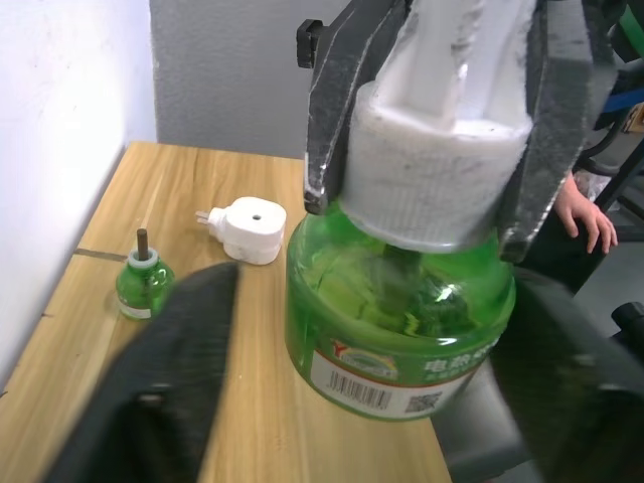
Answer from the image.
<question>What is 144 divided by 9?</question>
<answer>144 divided by 9 is 16.</answer>
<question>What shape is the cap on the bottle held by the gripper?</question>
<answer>Roughly cylindrical, with a narrower top</answer>
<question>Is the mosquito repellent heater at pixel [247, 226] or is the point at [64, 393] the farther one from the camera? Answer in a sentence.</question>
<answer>Measured from the camera, the farther of the mosquito repellent heater at pixel [247, 226] and the point at [64, 393] is the mosquito repellent heater at pixel [247, 226].</answer>
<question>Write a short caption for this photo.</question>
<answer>A gripper holds a green bottle with a white cap above a wooden table.</answer>
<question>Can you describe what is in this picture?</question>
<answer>A dark gripper holds a capped green bottle over a wooden table, where a smaller-looking green bottle and a white plug-in device sit, and a person's hand is visible at the right.</answer>
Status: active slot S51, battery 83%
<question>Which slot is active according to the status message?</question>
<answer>The active slot is S51.</answer>
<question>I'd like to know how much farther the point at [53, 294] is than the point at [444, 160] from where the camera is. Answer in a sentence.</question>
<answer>Subtracting the depth of the point at [444, 160] from that of the point at [53, 294] gives 10.8 inches.</answer>
